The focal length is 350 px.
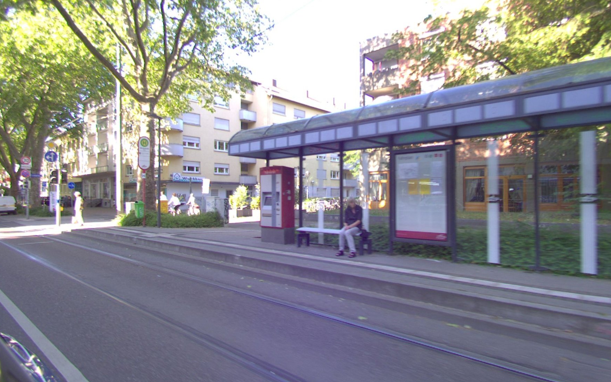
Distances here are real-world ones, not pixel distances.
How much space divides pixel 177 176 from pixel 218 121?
9.09 meters

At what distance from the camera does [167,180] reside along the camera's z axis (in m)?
37.8

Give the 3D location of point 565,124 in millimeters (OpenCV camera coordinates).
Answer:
(4001, -1004, 5311)

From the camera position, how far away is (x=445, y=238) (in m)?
6.59

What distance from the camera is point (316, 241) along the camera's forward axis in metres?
9.18

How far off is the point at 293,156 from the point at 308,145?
6.81 ft

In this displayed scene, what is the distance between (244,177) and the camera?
46748 mm

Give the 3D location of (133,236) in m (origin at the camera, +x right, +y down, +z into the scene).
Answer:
(-5.61, 1.45, 11.38)

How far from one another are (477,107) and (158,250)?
8.30 meters

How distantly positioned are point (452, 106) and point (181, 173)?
37435 mm

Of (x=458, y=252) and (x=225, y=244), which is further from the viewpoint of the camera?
(x=225, y=244)

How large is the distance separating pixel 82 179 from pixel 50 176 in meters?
24.7

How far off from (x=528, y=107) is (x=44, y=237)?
17635 mm

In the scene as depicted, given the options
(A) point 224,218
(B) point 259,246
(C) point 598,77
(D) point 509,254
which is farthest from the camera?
(A) point 224,218

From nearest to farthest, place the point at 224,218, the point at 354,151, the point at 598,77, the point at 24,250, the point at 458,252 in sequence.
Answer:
the point at 598,77 → the point at 458,252 → the point at 354,151 → the point at 24,250 → the point at 224,218

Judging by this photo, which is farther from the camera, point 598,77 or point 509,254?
point 509,254

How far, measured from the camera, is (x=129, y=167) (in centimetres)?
4434

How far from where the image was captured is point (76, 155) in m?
58.5

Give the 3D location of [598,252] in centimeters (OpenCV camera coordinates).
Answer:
(429, 88, 505)

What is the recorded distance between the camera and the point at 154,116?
14.2 m

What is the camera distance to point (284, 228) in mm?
8804

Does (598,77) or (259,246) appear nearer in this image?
(598,77)

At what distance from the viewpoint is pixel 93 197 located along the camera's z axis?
2122 inches
